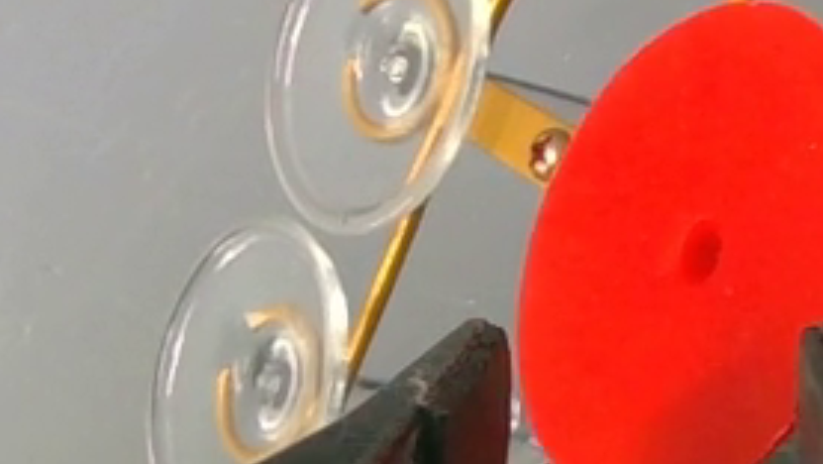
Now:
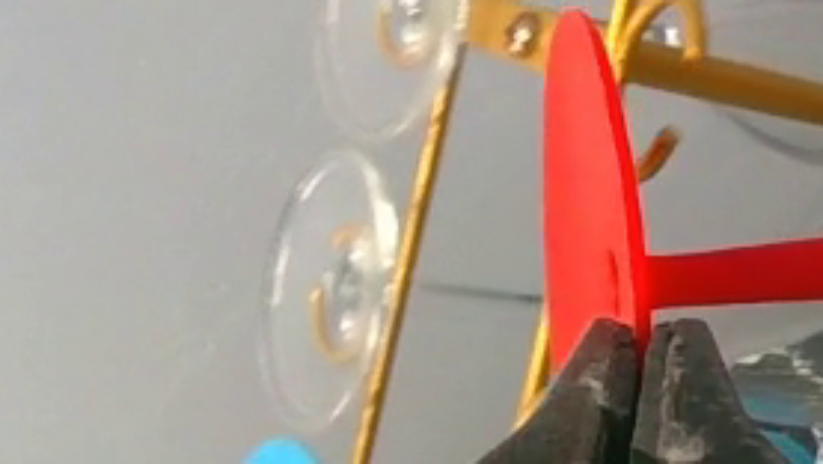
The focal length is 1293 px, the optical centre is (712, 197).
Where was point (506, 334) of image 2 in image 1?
hidden
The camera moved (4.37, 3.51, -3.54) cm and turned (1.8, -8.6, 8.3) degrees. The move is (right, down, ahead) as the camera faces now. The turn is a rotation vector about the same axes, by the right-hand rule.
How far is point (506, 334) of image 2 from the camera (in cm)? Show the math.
Match in image 1: hidden, so can't triangulate
Depth ≈ 62.5 cm
